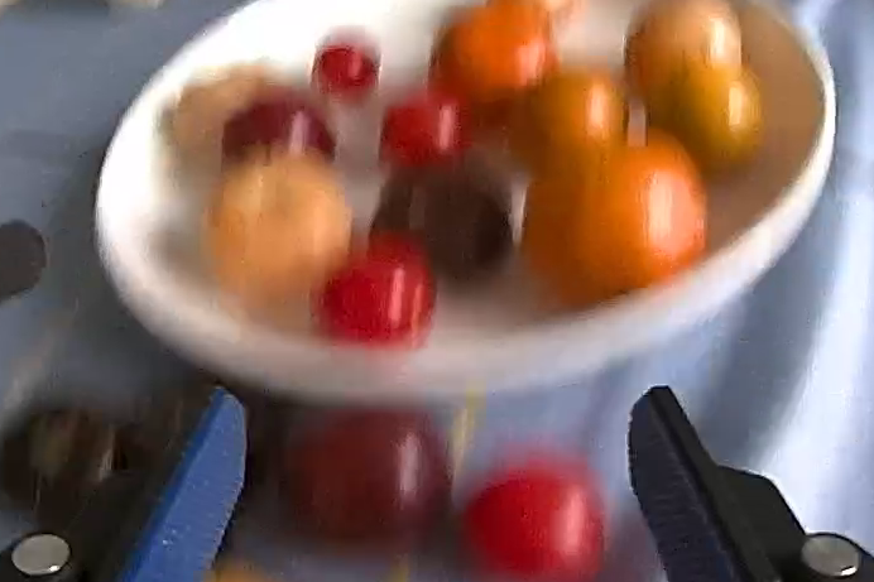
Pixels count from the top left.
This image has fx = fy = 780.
If only the left half of the picture were blacked out, would the white oval plate seen at column 154, row 230 be mostly blacked out too?
=> yes
Sliding the red tomato seen at column 533, row 527 straight sideways in the image until it meets the tan speckled fruit seen at column 281, row 225, which direction would it travel: left or right?
=> left
Reading the image line by line, starting at the top like a page of text, which of the tan speckled fruit seen at column 281, row 225 or the red tomato seen at column 533, row 527 comes earlier?
=> the tan speckled fruit
Sliding the camera sideways to centre the tan speckled fruit seen at column 281, row 225, which way should it move, left or right?
=> left
If you read the photo like a line of Hebrew text, does the white oval plate seen at column 154, row 230 come after or before the middle?
=> after
